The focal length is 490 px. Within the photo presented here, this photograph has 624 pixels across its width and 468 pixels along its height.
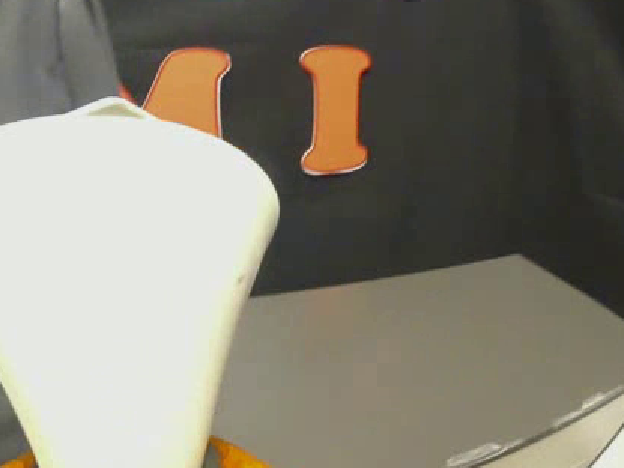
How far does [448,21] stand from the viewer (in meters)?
1.00

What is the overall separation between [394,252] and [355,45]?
535 mm

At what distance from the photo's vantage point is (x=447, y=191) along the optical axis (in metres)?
1.16

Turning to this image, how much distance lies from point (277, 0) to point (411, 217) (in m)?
0.62

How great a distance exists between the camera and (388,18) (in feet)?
3.09

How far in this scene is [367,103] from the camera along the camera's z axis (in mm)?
988

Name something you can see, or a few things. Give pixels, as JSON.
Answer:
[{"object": "grey cabinet", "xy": [442, 381]}]

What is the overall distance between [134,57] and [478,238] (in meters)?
0.97

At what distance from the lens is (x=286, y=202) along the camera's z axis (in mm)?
980

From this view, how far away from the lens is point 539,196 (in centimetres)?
129.5

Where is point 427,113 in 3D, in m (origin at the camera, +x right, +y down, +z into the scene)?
(0.284, -0.303, 1.063)

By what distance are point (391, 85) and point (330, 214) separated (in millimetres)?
348

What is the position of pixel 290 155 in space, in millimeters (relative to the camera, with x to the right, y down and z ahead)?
(-37, -174, 948)

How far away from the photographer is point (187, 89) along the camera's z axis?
808 mm

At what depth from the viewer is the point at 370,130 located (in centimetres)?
101.0
